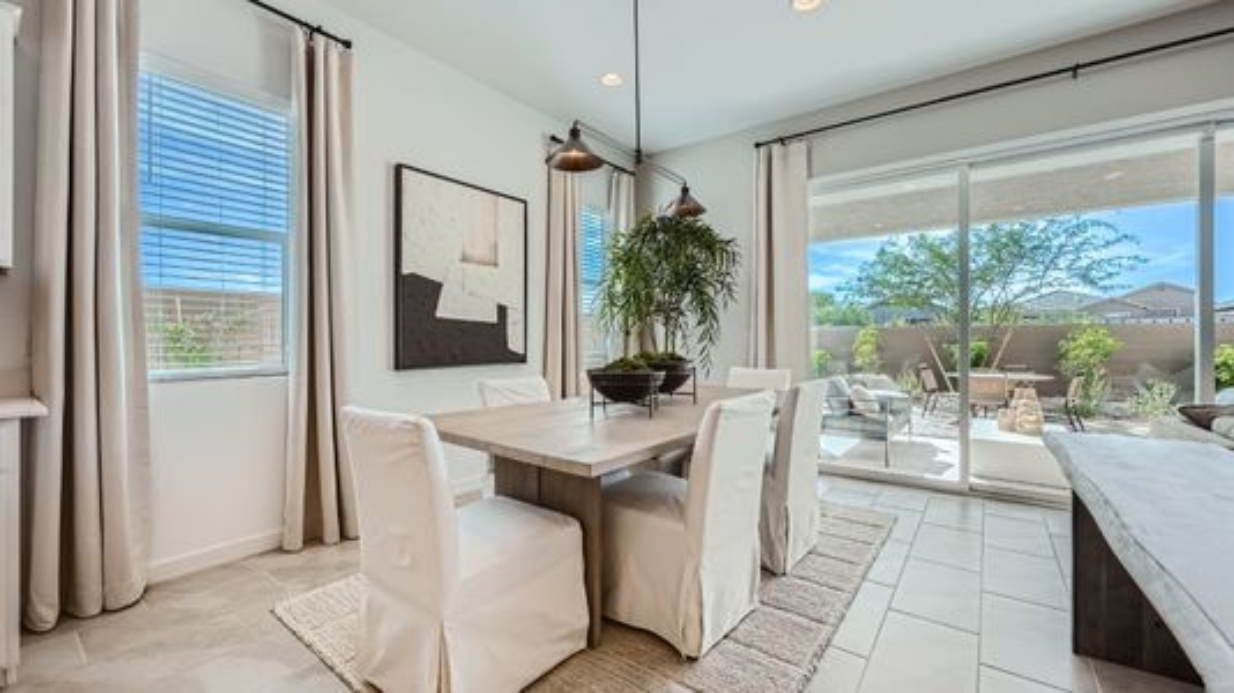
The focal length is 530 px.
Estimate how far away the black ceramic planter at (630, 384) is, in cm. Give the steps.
Edges: (589, 381), (662, 381)
Real span ≈ 31.5 cm
Span in the image = 662 - 589 = 73 px
Depth = focal length × real span / span in the image = 530 × 31.5 / 73 = 228.7 cm
